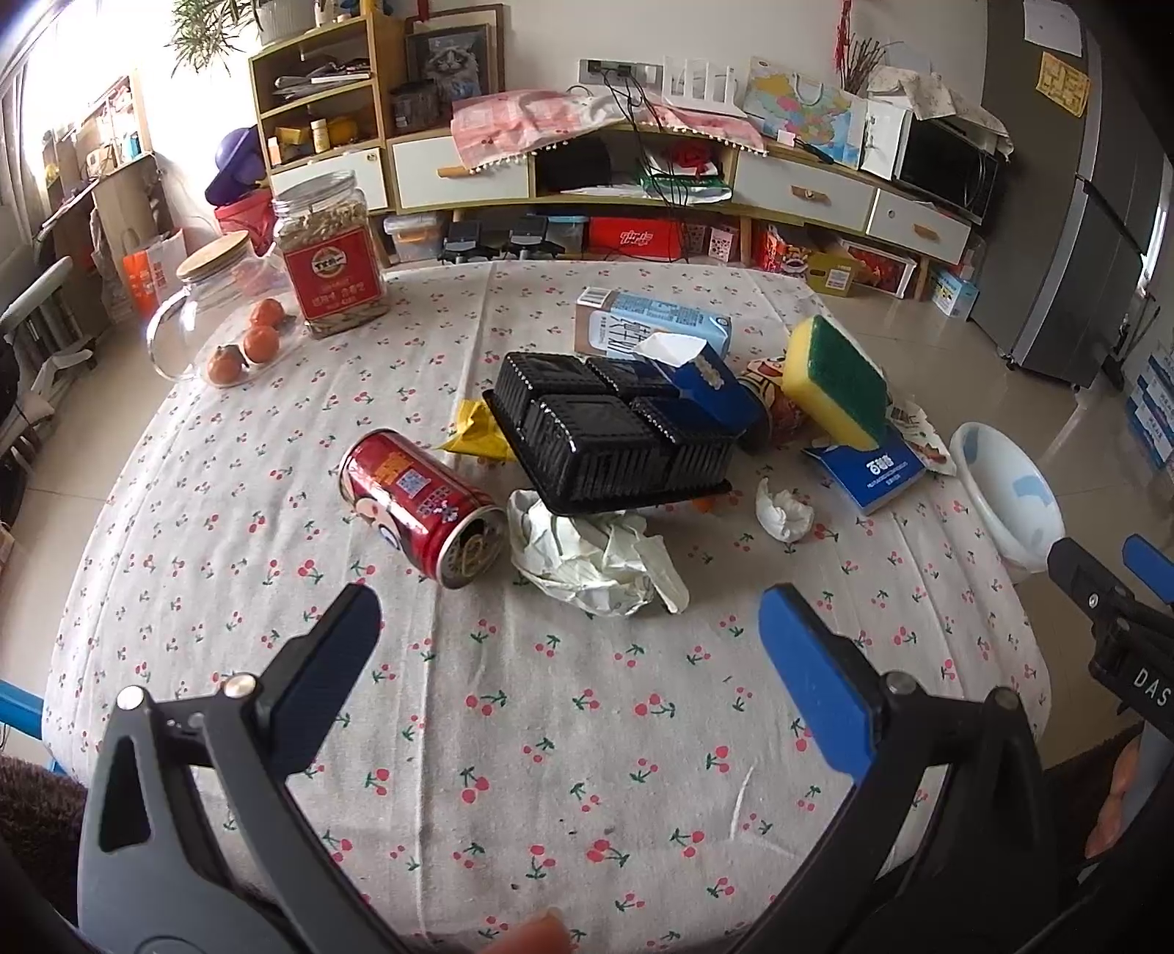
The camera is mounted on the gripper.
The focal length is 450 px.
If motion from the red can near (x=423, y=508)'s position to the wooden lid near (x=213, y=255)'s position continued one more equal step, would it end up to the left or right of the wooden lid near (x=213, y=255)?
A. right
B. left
B. left
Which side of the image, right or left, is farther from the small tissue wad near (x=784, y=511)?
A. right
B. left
B. left
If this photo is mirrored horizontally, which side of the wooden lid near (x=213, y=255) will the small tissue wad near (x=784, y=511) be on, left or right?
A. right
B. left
B. left
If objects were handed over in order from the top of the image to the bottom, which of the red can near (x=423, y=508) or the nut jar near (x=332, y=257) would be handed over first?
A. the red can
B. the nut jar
B. the nut jar
